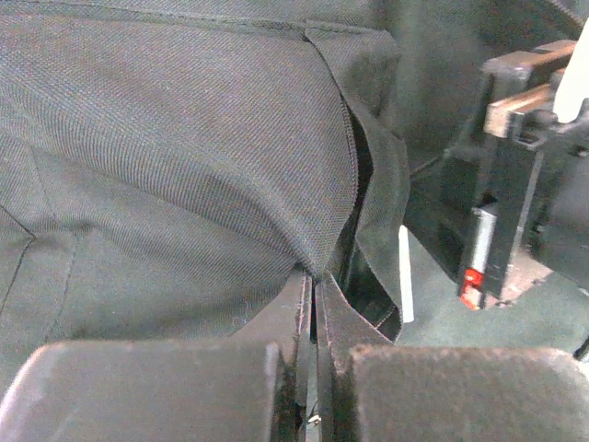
[request] Find the distance between the point at (538, 17) and the point at (427, 134).
a) 45 mm
b) 75 mm
[reply] b
[request] How far do you reckon the point at (228, 191) is from the point at (417, 63)?
a) 204 mm
b) 310 mm
c) 134 mm
d) 88 mm
[reply] c
[request] What's the distance from my viewpoint to the point at (417, 63)?
a) 346 mm
b) 212 mm
[reply] b
[request] What's the distance to the point at (64, 137) from the camera position?
a) 157 mm
b) 78 mm
[reply] a
[request] Report the depth value at the point at (427, 134).
a) 222 mm
b) 108 mm
[reply] a
[request] From where this photo was taken, how far away is the point at (538, 17)?
a) 91 mm
b) 45 mm
c) 378 mm
d) 185 mm
[reply] d
[request] checking depth order, the point at (228, 191) or the point at (372, 338) nearer the camera?
a) the point at (228, 191)
b) the point at (372, 338)
[reply] b
